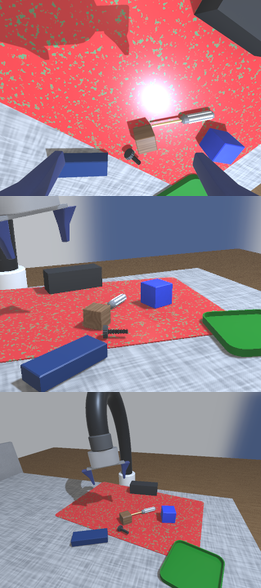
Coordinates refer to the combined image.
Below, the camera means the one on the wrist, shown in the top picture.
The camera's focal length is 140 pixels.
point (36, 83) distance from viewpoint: 19 cm.
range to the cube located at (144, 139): 21 cm.
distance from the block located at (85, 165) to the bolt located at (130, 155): 8 cm.
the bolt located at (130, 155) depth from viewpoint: 24 cm.
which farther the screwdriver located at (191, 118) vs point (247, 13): The screwdriver located at (191, 118).
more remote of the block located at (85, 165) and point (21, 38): The block located at (85, 165).
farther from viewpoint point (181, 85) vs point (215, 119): Point (215, 119).
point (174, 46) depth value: 19 cm.
